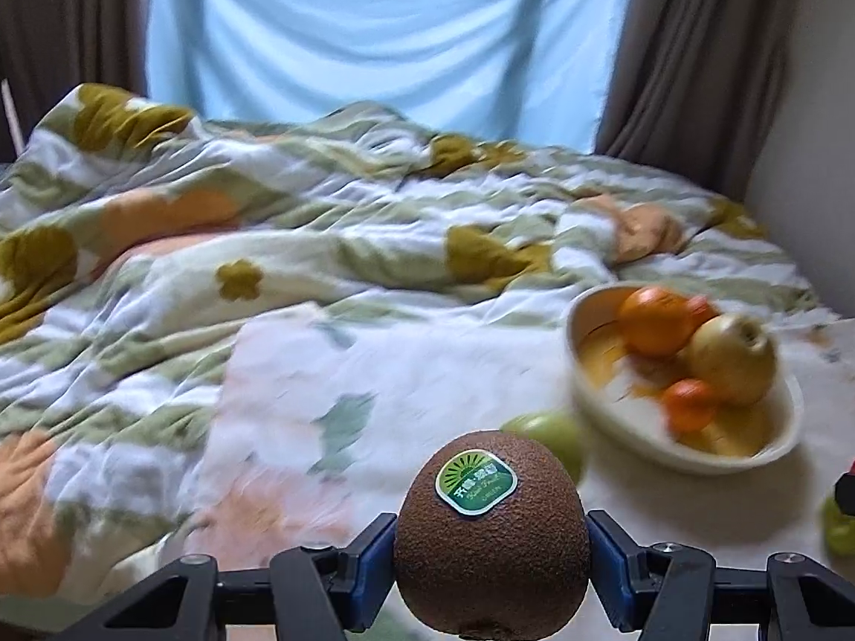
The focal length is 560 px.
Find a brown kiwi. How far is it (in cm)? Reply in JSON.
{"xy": [507, 572], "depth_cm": 11.6}
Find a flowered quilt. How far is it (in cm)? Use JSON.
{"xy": [73, 317], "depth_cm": 62.0}
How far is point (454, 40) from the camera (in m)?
1.265
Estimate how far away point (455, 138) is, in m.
1.143
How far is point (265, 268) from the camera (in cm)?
68.6
